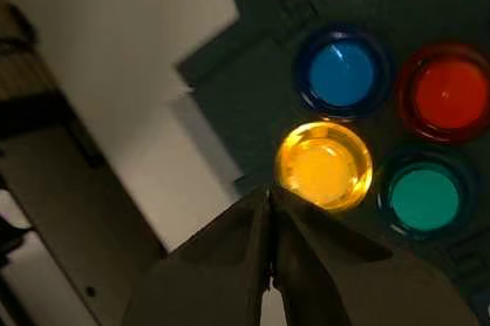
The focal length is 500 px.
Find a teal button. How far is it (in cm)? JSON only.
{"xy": [424, 199], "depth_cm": 15.9}
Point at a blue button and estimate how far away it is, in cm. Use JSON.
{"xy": [341, 68], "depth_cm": 16.4}
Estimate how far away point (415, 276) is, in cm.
8.1
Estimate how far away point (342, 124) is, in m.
0.17
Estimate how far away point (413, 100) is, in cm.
15.7
